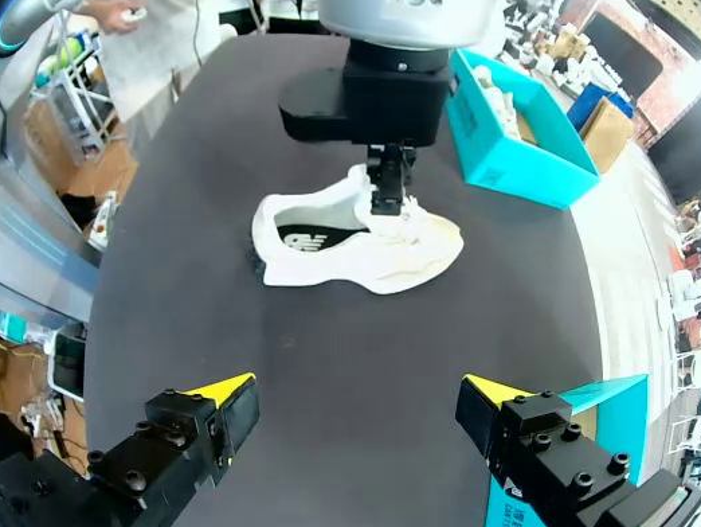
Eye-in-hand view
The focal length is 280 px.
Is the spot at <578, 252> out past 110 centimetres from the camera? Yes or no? no
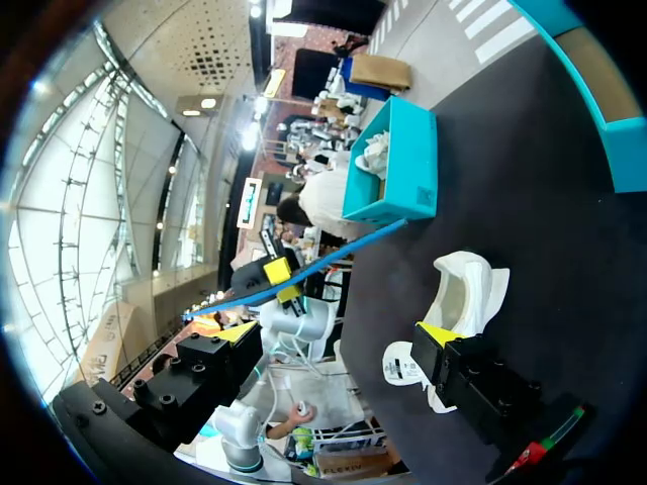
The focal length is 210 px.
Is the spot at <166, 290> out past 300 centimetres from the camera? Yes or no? yes
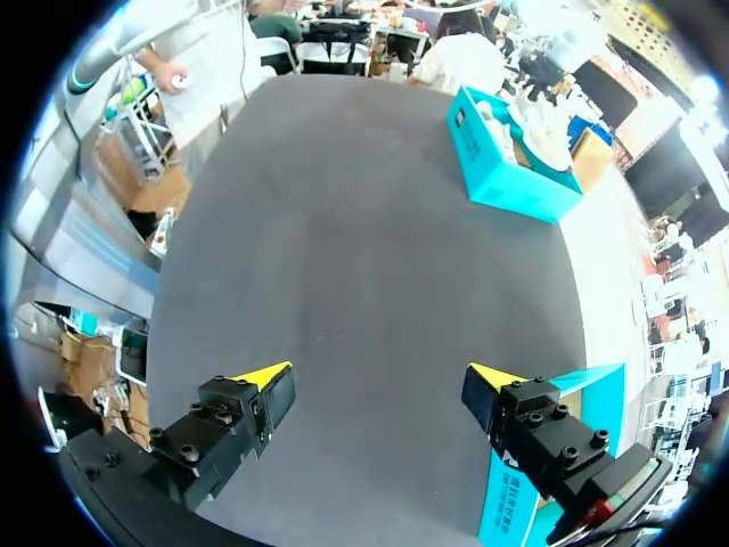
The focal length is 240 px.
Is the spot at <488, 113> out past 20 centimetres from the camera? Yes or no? yes
